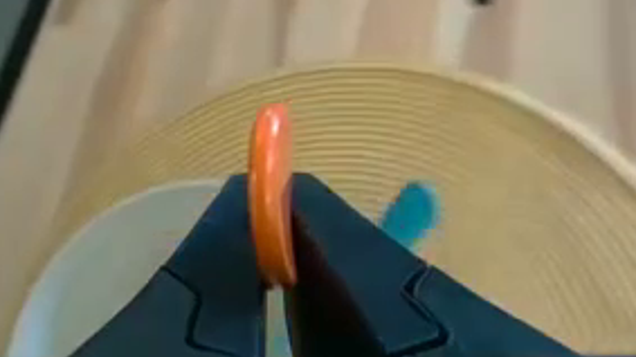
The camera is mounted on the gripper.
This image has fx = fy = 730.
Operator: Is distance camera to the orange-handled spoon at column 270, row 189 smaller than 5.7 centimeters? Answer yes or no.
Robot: No
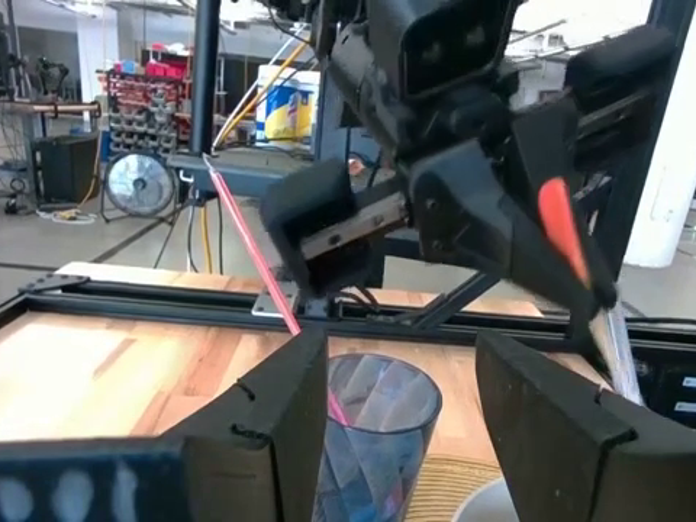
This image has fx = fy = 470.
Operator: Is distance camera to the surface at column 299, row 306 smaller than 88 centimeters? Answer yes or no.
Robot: Yes
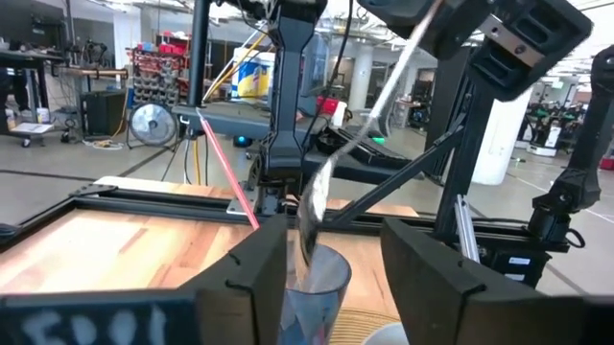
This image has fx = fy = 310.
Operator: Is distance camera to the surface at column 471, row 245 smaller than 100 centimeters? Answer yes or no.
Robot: Yes
